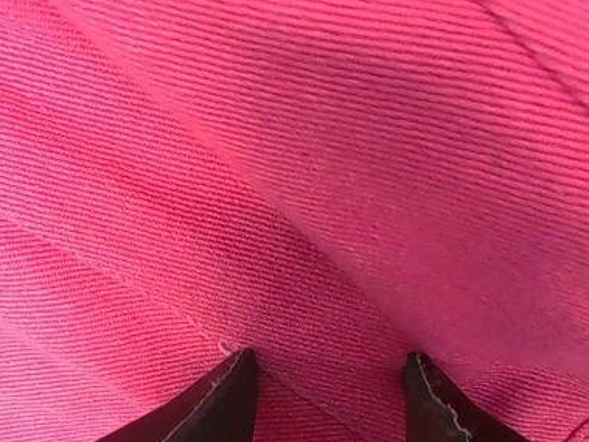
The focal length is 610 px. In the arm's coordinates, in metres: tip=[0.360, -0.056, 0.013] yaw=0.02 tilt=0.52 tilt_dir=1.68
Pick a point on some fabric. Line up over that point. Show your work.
Fabric: at (536, 151)
Going straight down, the gripper lands at: (332, 360)
Error right in the picture: about 0.042 m
Error up in the picture: about 0.053 m
Picture right, in the arm's axes = (cos(yaw), sin(yaw)) = (cos(0.02), sin(0.02)) = (1.000, 0.020)
Picture up, in the arm's axes = (-sin(yaw), cos(yaw)) = (-0.020, 1.000)
Move = error right * picture right + error up * picture up = 0.042 * (1.000, 0.020) + 0.053 * (-0.020, 1.000) = (0.041, 0.054) m
Target = tip + move = (0.360, -0.056) + (0.041, 0.054) = (0.401, -0.002) m
Length of the move = sqrt(0.041^2 + 0.054^2) = 0.068 m
Lined up before the move (within 0.02 m)? 0.068 >= 0.02, so no
